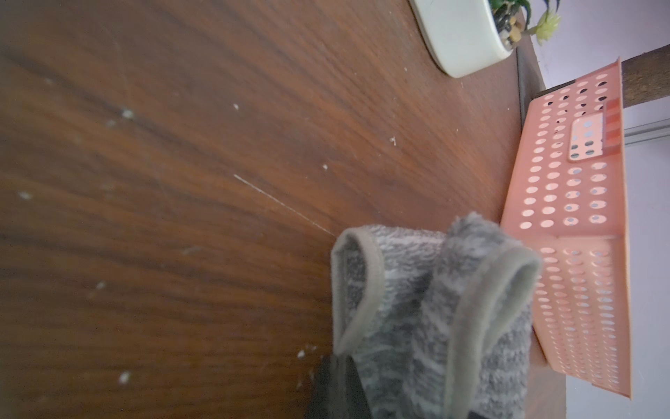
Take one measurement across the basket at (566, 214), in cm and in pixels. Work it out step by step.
True span: about 36.6 cm
Opposite edges: (559, 88), (569, 375)
Span in the image = sqrt((569 - 559)^2 + (375 - 88)^2) = 287 px
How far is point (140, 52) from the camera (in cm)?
6.9
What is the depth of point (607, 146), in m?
0.199
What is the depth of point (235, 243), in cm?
8.3
